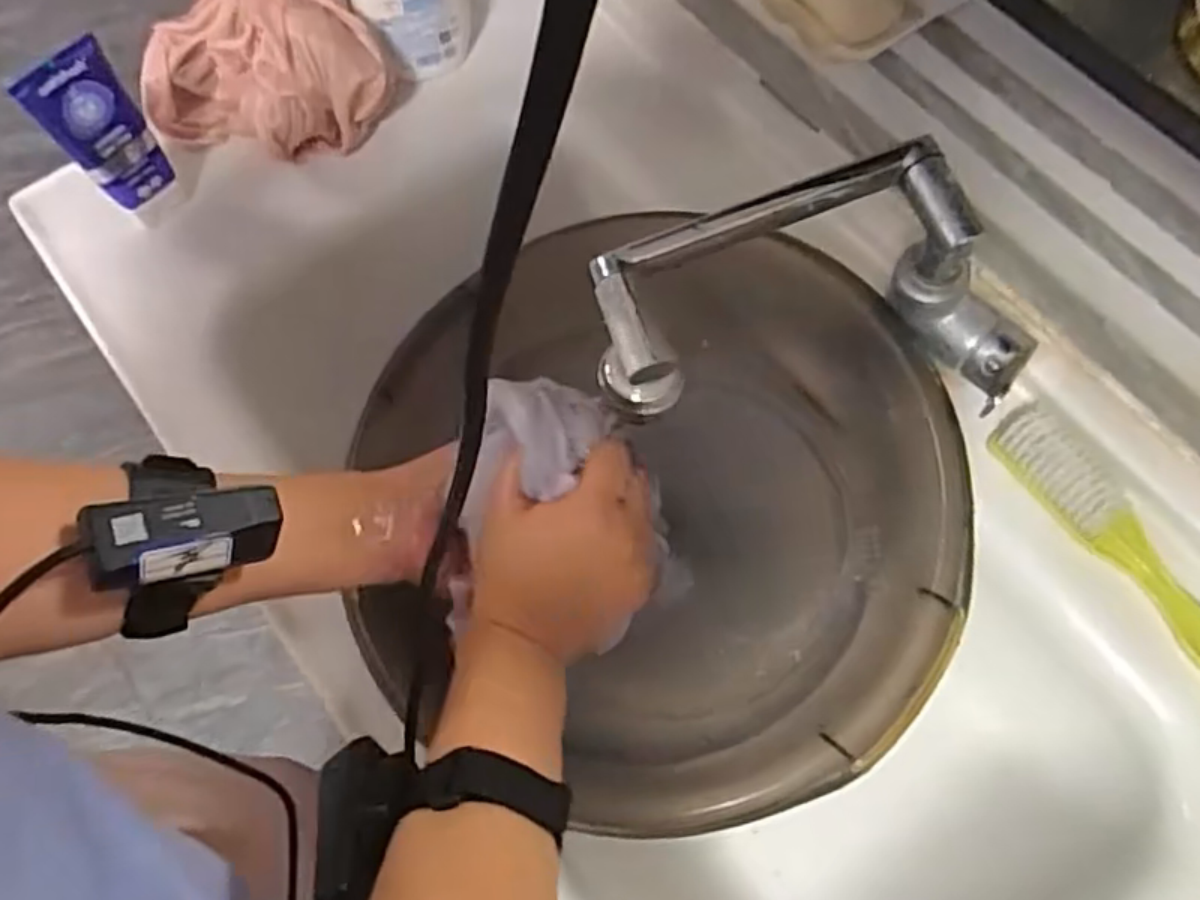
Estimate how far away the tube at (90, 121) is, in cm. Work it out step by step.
Edge pixels: (46, 58), (141, 206)
Physical size ≈ 11.8 cm
Apparent size = √((141 − 46)² + (206 − 58)²) = 176 px
Focal length ≈ 860 px
Depth = focal length × physical size / apparent size = 860 × 11.8 / 176 = 57.7 cm
